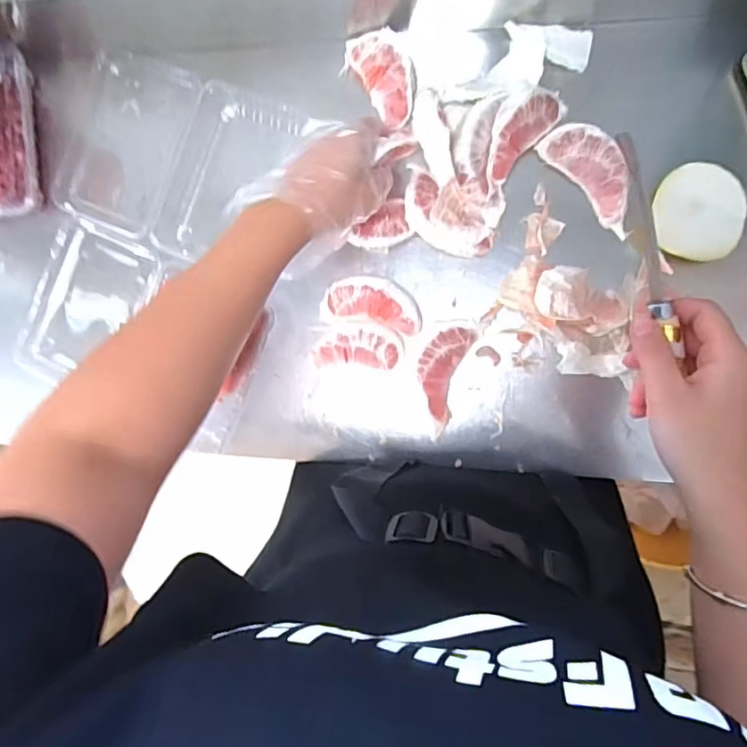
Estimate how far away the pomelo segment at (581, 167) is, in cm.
49.7
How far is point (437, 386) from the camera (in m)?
0.514
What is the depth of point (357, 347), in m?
0.522
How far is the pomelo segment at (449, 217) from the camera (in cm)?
51.2
